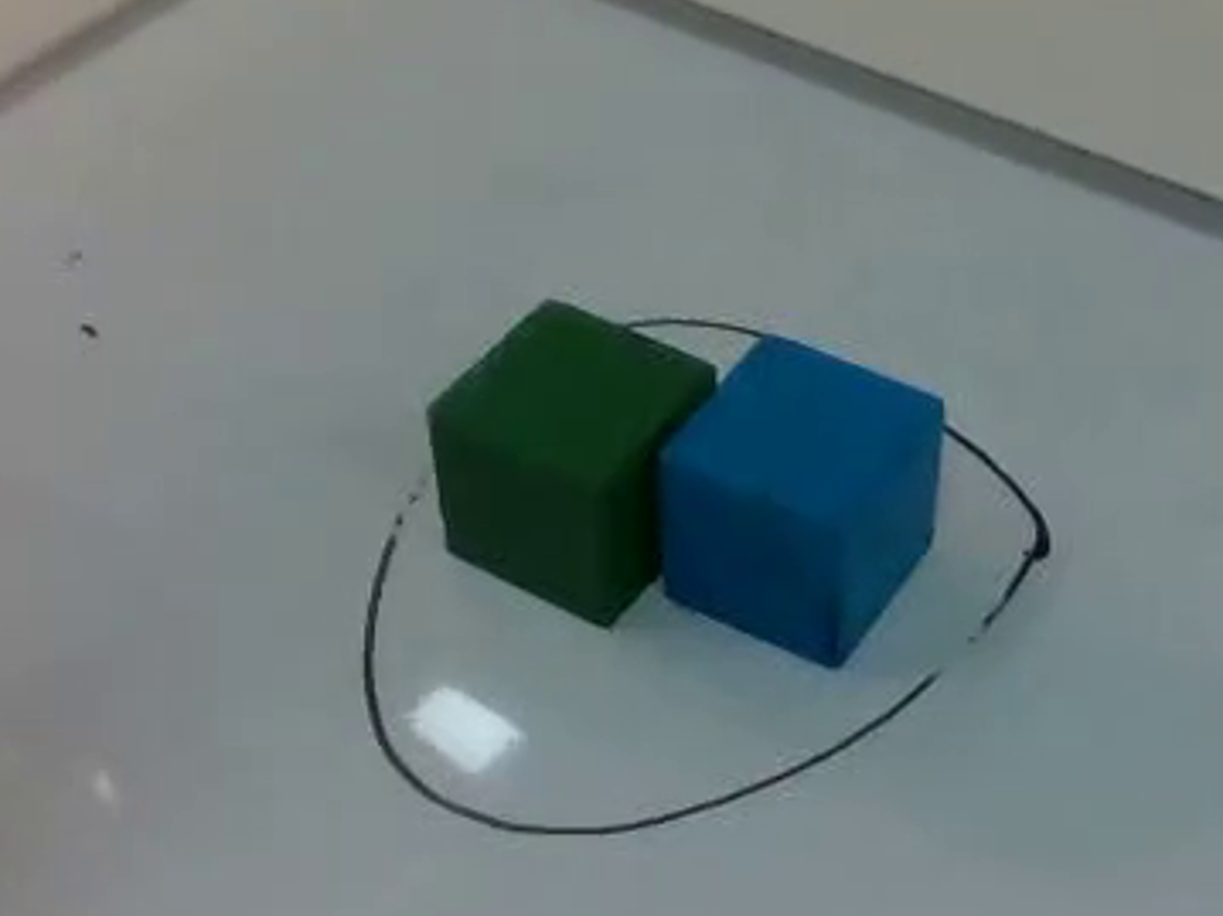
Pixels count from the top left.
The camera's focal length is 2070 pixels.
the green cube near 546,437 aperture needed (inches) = 2.2
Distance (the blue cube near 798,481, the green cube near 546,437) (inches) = 2.3
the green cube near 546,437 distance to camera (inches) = 18.7
